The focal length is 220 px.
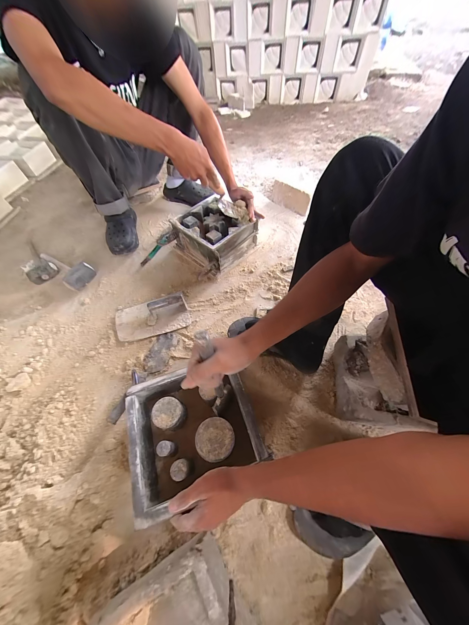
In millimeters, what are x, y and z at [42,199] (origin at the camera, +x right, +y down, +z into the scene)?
(-941, -555, 1076)

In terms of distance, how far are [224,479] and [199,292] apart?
0.547 m

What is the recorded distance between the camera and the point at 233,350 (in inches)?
12.45

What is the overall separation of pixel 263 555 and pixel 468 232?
599 millimetres

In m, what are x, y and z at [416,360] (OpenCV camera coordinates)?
(0.342, 0.090, 0.413)

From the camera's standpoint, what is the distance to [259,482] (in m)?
0.304

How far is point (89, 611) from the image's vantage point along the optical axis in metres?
0.371

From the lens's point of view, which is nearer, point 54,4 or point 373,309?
point 54,4

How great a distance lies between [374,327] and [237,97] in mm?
2558

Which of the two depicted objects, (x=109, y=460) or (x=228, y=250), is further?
(x=228, y=250)

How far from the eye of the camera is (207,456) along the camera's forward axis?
40.2 cm

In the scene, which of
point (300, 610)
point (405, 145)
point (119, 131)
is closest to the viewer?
point (300, 610)

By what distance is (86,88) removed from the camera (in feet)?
1.359

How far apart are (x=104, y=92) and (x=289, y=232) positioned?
2.305ft

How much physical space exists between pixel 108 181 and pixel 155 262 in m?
0.280

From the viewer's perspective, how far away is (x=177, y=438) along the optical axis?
1.581ft

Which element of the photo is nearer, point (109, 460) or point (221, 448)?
point (221, 448)

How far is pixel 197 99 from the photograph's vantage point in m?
0.749

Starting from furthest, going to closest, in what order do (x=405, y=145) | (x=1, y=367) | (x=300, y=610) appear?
(x=405, y=145) > (x=1, y=367) > (x=300, y=610)

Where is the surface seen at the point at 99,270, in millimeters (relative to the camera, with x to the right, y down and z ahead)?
(-512, -160, 830)

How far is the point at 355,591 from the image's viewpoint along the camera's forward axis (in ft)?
1.293

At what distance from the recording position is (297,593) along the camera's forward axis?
1.287 ft

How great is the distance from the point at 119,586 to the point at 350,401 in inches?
21.78
